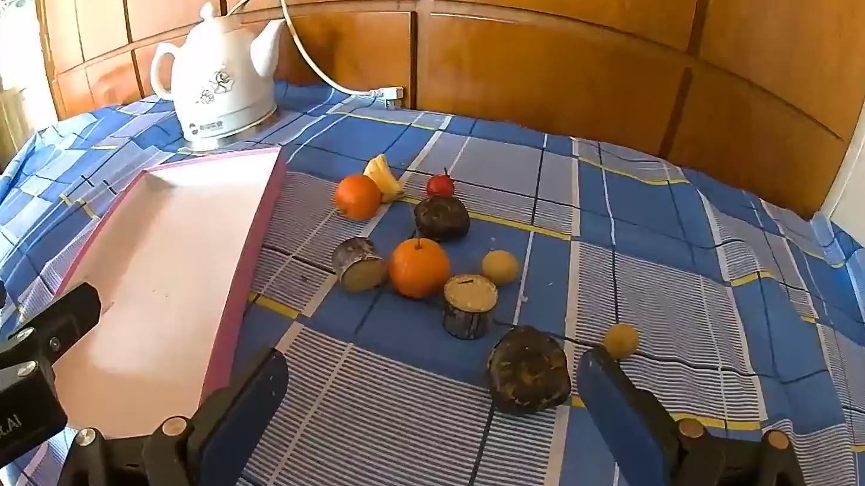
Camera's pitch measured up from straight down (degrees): 48°
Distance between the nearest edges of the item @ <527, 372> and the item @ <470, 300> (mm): 20 millimeters
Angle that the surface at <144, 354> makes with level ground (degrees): 1°
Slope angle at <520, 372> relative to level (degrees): 15°
